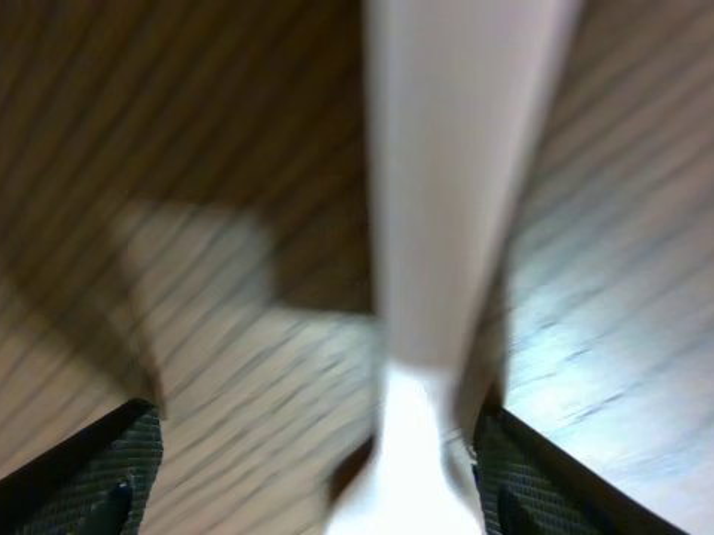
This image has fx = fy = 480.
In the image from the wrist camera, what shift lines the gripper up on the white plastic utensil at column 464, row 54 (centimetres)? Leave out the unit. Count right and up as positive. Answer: 2.0, 7.0
